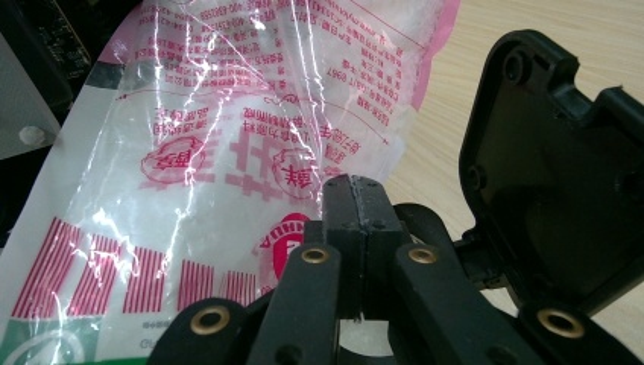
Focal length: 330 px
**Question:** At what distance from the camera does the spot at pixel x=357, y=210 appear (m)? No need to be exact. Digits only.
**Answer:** 0.09

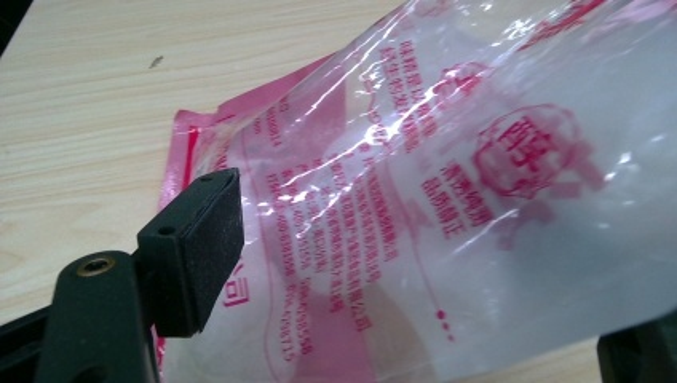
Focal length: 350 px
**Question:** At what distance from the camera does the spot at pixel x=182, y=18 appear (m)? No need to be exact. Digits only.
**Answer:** 0.28

